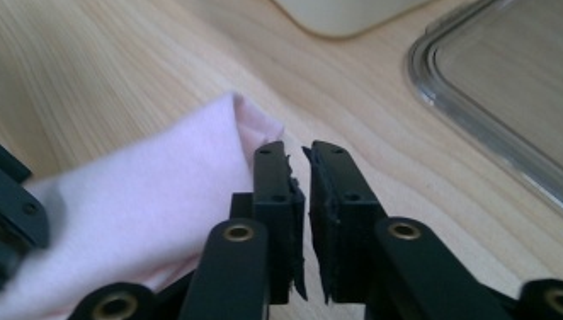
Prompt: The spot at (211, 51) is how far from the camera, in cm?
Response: 18.2 centimetres

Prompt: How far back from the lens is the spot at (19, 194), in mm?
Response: 100 millimetres

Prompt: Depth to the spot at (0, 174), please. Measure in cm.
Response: 9.8 centimetres

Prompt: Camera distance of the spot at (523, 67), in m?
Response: 0.195 metres

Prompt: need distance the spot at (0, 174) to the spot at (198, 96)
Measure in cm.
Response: 8.6 centimetres

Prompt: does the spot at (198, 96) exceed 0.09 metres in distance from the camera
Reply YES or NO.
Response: YES

